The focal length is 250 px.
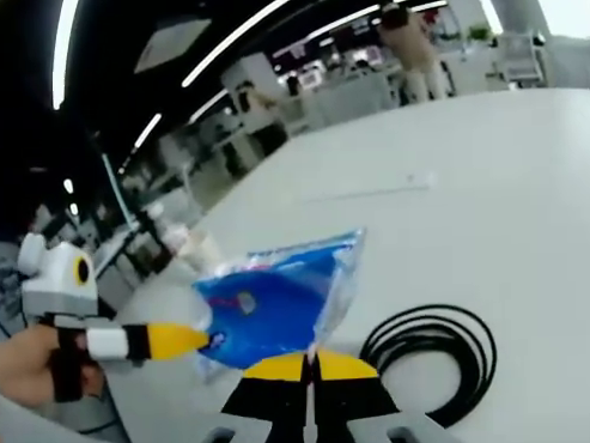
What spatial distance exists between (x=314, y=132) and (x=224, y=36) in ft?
12.861

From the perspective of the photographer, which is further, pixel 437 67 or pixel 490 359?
pixel 437 67

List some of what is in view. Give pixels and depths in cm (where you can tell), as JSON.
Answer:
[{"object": "coiled black cable", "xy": [432, 362]}, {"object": "bag", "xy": [277, 303], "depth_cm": 15.3}]

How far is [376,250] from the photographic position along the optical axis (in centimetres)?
32.1

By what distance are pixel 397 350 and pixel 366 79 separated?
1088 mm

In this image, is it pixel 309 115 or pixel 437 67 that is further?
pixel 437 67

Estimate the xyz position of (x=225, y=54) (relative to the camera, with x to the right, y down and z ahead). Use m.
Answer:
(-1.334, -3.188, 3.937)

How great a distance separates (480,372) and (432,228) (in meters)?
0.202

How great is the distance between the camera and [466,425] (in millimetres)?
107

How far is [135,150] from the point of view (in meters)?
4.257

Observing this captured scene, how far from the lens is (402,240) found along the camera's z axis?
0.311 metres

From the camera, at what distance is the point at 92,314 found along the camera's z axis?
17.2 cm

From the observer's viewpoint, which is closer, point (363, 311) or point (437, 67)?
point (363, 311)

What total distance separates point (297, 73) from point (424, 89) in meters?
1.903

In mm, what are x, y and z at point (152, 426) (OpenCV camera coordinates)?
(-206, 283, 224)

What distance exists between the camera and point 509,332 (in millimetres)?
144

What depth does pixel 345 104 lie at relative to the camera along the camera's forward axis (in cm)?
105.9

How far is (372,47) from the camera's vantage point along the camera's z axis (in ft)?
8.494
